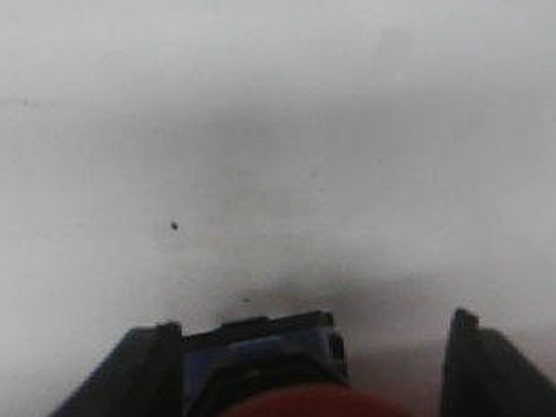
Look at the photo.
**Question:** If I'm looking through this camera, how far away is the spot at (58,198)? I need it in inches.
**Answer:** 7.7

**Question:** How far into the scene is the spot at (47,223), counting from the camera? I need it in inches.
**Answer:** 7.7

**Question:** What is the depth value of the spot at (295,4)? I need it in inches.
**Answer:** 7.9

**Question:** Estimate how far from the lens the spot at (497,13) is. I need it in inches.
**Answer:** 8.0

